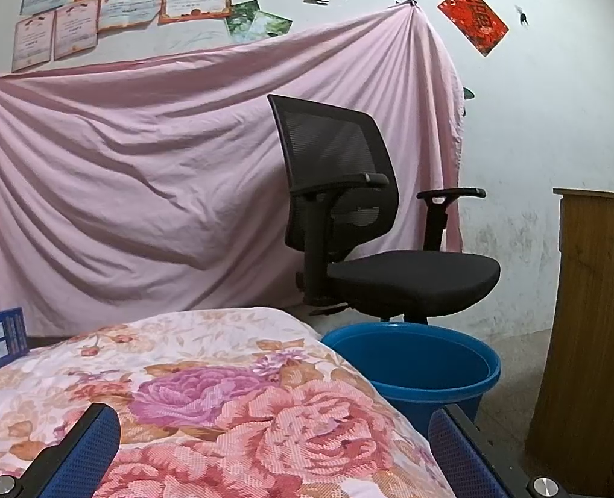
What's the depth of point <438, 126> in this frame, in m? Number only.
1.32
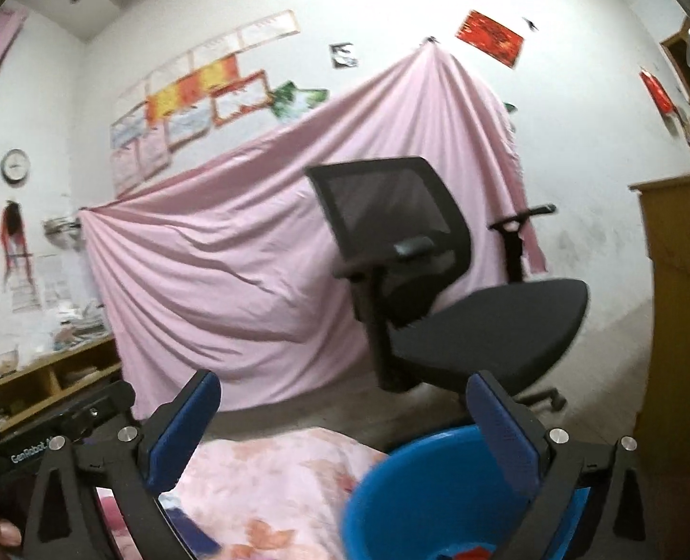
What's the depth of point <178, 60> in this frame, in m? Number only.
1.05
